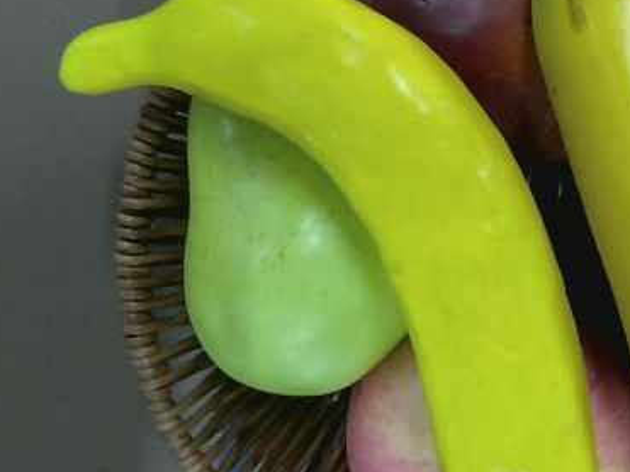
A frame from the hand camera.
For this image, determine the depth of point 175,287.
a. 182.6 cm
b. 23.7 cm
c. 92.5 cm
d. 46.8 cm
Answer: b.
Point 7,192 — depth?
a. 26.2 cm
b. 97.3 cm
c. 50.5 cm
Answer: a.
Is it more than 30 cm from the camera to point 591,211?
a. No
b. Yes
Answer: a.
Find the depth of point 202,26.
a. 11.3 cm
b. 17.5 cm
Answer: b.
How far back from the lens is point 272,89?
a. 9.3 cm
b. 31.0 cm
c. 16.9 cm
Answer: c.
